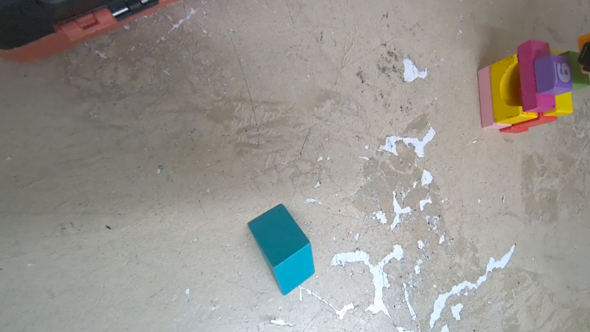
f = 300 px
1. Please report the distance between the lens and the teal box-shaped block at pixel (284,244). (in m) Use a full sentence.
The teal box-shaped block at pixel (284,244) has a depth from the camera of 0.202 metres.
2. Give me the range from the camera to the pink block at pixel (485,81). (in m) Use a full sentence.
Measured from the camera, the pink block at pixel (485,81) is 0.319 metres away.
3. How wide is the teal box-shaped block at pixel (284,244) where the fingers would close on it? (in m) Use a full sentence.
From the image, the width of the teal box-shaped block at pixel (284,244) is estimated at 0.030 metres.
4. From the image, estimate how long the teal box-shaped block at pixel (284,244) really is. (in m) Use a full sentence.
The length of the teal box-shaped block at pixel (284,244) is about 0.056 metres.
